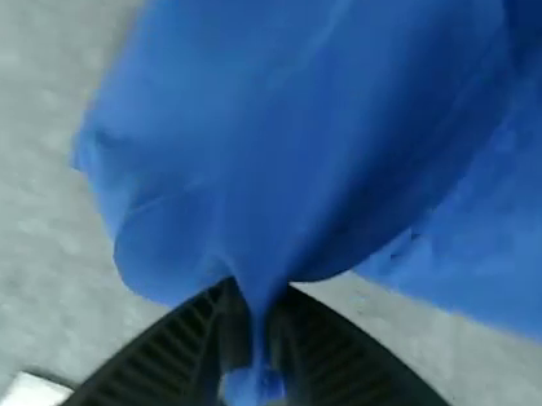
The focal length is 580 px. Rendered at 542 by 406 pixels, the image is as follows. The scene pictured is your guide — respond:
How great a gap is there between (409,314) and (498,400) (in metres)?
0.05

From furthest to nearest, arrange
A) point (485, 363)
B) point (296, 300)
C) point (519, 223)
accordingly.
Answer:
point (485, 363)
point (519, 223)
point (296, 300)

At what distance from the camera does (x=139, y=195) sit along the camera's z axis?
237 millimetres

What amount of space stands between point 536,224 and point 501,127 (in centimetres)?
3.6

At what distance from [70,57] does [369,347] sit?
22.2cm

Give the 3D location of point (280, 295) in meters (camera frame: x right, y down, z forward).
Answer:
(0.002, 0.020, 0.129)

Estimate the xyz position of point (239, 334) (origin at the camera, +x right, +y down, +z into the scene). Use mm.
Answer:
(-6, 27, 120)

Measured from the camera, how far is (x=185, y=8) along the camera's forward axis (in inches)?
8.91

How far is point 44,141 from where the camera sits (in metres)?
0.29

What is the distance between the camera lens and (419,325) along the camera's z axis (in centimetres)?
25.4

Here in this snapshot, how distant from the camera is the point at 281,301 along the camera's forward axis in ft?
0.42

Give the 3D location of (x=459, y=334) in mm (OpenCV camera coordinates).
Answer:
(81, 56, 250)

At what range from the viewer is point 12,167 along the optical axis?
0.30m

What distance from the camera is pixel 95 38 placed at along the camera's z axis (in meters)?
0.27

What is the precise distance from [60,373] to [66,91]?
15.2 cm

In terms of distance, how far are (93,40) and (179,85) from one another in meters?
0.06

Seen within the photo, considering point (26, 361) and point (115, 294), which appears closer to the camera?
point (115, 294)

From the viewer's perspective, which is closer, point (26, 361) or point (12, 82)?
point (12, 82)

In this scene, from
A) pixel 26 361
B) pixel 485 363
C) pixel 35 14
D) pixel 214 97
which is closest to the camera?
pixel 214 97

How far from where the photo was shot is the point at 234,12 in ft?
0.72

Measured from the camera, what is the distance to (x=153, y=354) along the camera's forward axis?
10.4cm

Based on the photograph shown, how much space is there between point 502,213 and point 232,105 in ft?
0.35

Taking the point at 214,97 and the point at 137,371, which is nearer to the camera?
the point at 137,371
